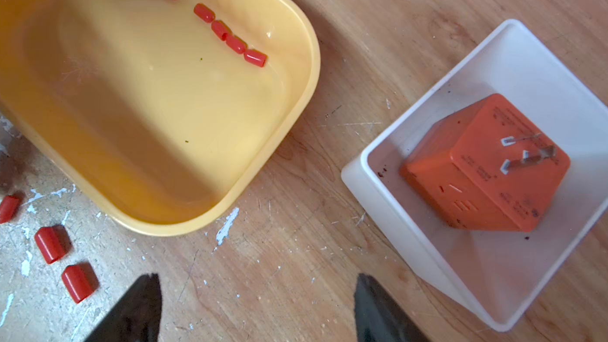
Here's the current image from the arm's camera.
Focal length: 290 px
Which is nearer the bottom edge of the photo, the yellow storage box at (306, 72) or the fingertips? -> the fingertips
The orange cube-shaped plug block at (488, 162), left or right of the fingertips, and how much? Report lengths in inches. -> right 5.3 inches
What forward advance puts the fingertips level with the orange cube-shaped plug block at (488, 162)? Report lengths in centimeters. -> ~8.8 centimeters
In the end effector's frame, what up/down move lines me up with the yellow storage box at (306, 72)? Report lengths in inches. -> up 1.1 inches
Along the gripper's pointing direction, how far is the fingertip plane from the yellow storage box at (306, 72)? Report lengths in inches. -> ~5.5 inches
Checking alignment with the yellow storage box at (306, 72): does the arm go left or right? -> right
